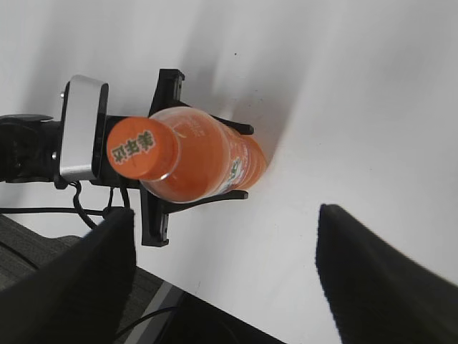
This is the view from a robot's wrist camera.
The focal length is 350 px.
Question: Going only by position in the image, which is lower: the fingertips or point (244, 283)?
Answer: point (244, 283)

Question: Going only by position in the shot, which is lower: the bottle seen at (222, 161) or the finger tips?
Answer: the finger tips

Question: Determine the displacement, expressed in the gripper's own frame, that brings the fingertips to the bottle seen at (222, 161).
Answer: 0.1 inches left, 0.8 inches down, 4.0 inches forward

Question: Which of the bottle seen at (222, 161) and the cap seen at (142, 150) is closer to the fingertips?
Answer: the cap

